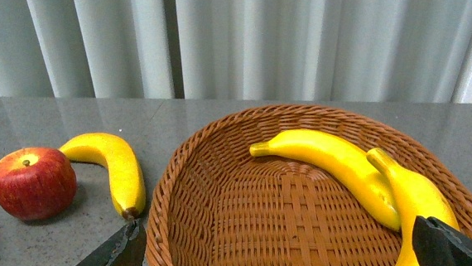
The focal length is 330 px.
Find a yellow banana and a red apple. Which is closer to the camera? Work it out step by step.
Yellow banana: pixel (108, 150), depth ~ 38.6 cm
Red apple: pixel (35, 179), depth ~ 30.2 cm
Compare the depths: 30.2 < 38.6
Closer to the camera: red apple
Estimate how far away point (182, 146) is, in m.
0.332
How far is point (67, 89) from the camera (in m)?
0.633
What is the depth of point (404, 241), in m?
0.243
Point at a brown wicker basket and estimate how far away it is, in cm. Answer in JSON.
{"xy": [267, 255], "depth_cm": 27.5}
